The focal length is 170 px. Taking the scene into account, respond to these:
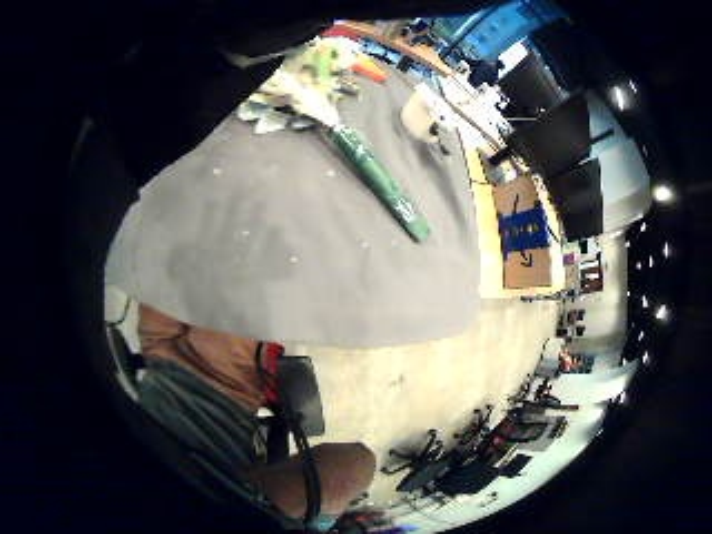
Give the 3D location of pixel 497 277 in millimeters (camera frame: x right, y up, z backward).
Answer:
(416, -102, -425)

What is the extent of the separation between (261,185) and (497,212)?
66.3 centimetres

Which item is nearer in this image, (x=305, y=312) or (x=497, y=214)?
(x=305, y=312)

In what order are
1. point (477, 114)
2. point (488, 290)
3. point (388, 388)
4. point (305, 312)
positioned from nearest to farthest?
point (305, 312)
point (488, 290)
point (477, 114)
point (388, 388)

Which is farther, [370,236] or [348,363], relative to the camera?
[348,363]

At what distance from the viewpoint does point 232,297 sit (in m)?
0.171

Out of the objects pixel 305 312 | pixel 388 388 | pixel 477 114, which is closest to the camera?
pixel 305 312

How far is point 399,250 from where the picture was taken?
0.266 m

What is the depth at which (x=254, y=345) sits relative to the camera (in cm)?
28.7

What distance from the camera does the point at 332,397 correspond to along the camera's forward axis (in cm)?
76.5

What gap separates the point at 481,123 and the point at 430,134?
66.7 cm

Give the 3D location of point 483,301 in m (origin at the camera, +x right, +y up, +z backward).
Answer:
(1.098, -0.515, -1.262)

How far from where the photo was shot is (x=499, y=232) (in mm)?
464

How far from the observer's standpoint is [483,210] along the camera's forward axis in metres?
0.462

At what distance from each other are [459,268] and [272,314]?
33.0 cm

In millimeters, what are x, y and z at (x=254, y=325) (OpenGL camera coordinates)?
(-126, -100, -174)

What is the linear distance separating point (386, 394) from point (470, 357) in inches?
32.57

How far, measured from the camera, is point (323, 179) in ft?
0.802

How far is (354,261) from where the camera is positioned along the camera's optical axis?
0.236m

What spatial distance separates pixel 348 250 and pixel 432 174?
9.81 inches

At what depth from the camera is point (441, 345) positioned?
3.458 feet

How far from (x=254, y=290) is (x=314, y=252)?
8.9cm

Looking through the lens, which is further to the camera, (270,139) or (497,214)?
(497,214)
